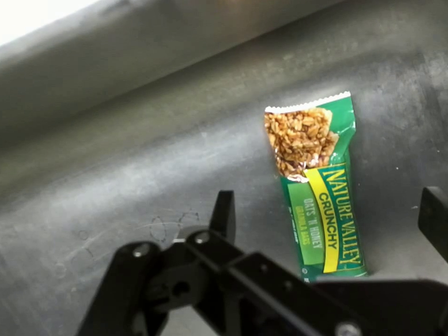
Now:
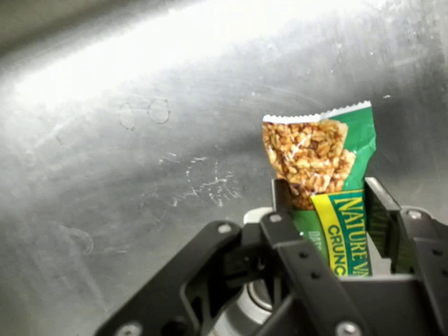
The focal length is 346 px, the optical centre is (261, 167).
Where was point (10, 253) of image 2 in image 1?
out of view
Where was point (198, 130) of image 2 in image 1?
hidden
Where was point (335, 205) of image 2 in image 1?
moved
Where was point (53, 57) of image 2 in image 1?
[89, 177]
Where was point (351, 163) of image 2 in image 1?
moved
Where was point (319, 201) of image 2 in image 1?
moved
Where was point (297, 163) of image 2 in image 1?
moved
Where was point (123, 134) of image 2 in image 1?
hidden
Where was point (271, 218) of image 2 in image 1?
on the gripper
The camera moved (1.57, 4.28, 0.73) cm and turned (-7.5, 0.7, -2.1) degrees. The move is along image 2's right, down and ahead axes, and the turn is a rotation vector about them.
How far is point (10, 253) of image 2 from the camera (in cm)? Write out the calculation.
In image 1: out of view, so can't triangulate
Depth by eye ≈ 27.1 cm
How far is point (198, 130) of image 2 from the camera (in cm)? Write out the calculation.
In image 1: hidden, so can't triangulate
Depth by eye ≈ 23.6 cm
